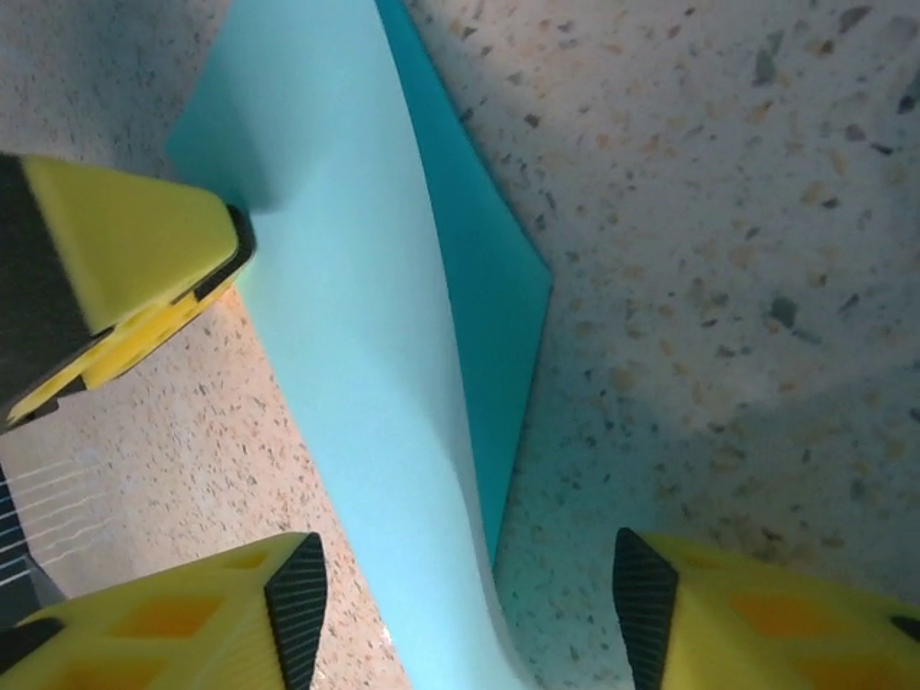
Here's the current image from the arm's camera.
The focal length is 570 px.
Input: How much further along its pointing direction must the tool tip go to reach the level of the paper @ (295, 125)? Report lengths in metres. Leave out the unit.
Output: 0.073
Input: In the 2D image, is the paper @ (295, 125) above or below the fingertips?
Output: above
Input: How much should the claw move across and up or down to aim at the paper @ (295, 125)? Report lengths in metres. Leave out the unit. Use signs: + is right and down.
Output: -0.041, -0.061
